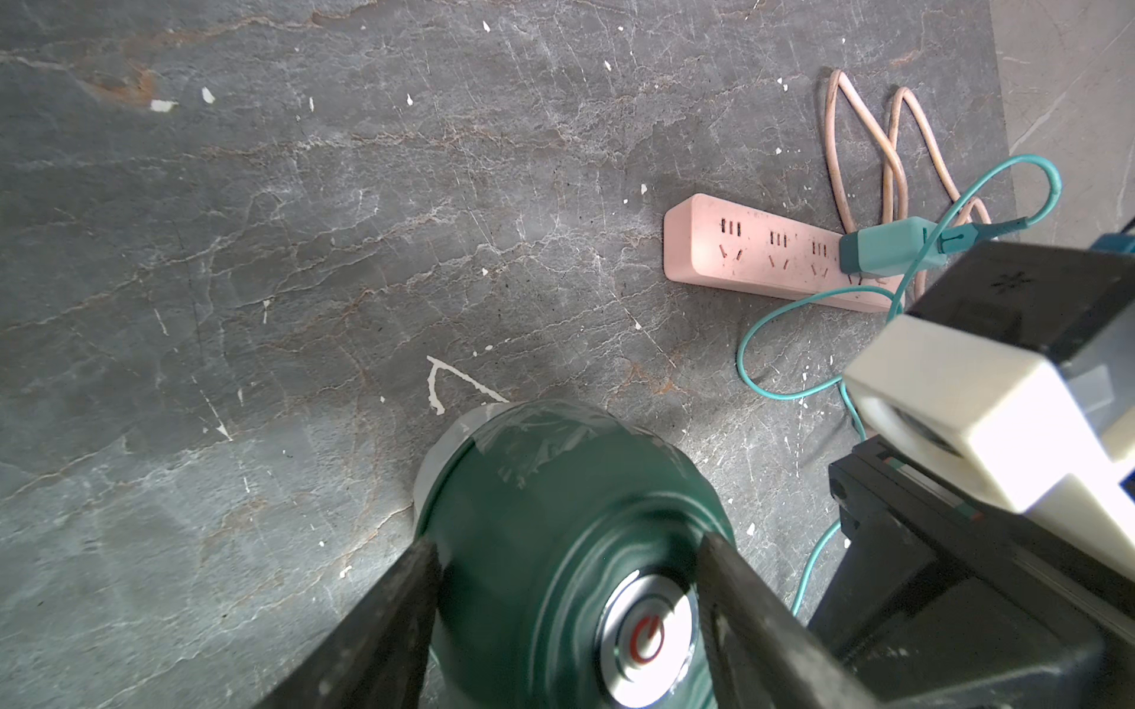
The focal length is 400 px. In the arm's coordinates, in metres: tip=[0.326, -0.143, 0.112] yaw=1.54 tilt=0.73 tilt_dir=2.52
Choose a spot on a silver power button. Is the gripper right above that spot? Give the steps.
Silver power button: pixel (645, 638)
Going straight down, the gripper lands at: (566, 563)
Gap right in the image ≈ 0.012 m
Gap up in the image ≈ -0.012 m
Image right, in the arm's axes = (cos(yaw), sin(yaw)) = (cos(1.54), sin(1.54)) = (0.031, 1.000)
Image up, in the arm's axes = (-sin(yaw), cos(yaw)) = (-1.000, 0.031)
Move = gap right × image right + gap up × image up = 0.012 × (0.031, 1.000) + (-0.012) × (-1.000, 0.031) = (0.012, 0.012) m
Target = tip + move = (0.326, -0.143) + (0.012, 0.012) = (0.338, -0.131) m
Distance to move = √(0.012² + 0.012²) = 0.017 m
Lined up (within 0.02 m)? 0.017 < 0.02, so yes
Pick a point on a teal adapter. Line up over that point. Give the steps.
Teal adapter: pixel (884, 246)
Going straight down, the gripper lands at: (566, 563)
Gap right in the image ≈ 0.247 m
Gap up in the image ≈ 0.124 m
Image right, in the arm's axes = (cos(yaw), sin(yaw)) = (cos(1.54), sin(1.54)) = (0.031, 1.000)
Image up, in the arm's axes = (-sin(yaw), cos(yaw)) = (-1.000, 0.031)
Move = gap right × image right + gap up × image up = 0.247 × (0.031, 1.000) + 0.124 × (-1.000, 0.031) = (-0.116, 0.251) m
Target = tip + move = (0.326, -0.143) + (-0.116, 0.251) = (0.210, 0.108) m
Distance to move = √((-0.116)² + 0.251²) = 0.277 m
Lined up before the move (within 0.02 m)? 0.277 ≥ 0.02, so no
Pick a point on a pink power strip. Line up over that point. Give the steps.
Pink power strip: pixel (755, 246)
Going straight down, the gripper lands at: (566, 563)
Gap right in the image ≈ 0.161 m
Gap up in the image ≈ 0.119 m
Image right, in the arm's axes = (cos(yaw), sin(yaw)) = (cos(1.54), sin(1.54)) = (0.031, 1.000)
Image up, in the arm's axes = (-sin(yaw), cos(yaw)) = (-1.000, 0.031)
Move = gap right × image right + gap up × image up = 0.161 × (0.031, 1.000) + 0.119 × (-1.000, 0.031) = (-0.114, 0.165) m
Target = tip + move = (0.326, -0.143) + (-0.114, 0.165) = (0.212, 0.022) m
Distance to move = √((-0.114)² + 0.165²) = 0.201 m
Lined up before the move (within 0.02 m)? 0.201 ≥ 0.02, so no
